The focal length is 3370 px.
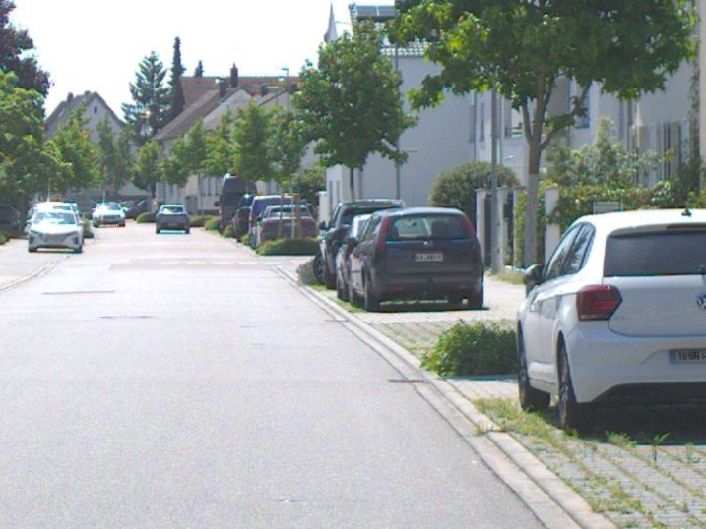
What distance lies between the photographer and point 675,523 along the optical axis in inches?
627

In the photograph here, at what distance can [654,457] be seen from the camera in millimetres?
19921

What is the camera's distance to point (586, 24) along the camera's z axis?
29717 millimetres

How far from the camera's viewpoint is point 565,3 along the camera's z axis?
3140 centimetres

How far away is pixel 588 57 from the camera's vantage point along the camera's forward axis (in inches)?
1217

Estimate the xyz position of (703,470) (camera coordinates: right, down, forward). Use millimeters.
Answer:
(1972, 1152, 19126)

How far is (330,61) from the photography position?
6921 cm

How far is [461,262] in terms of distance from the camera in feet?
160

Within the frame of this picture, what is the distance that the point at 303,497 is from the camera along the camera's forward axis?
17.4 metres

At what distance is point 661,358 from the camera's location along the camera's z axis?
70.4 feet

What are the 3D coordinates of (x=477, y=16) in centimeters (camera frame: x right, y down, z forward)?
(112, -223, 3066)
